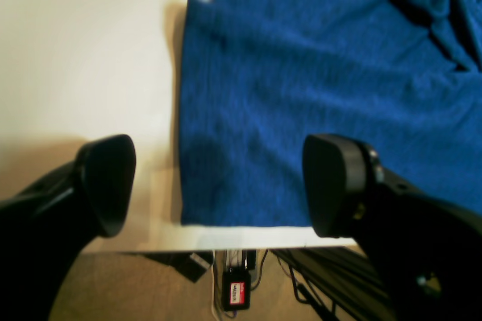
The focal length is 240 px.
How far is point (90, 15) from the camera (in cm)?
13.7
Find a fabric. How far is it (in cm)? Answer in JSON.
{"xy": [376, 72], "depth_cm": 17.3}
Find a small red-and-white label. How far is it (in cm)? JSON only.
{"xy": [238, 286], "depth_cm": 84.9}
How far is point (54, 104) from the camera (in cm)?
13.3
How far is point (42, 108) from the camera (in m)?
0.131
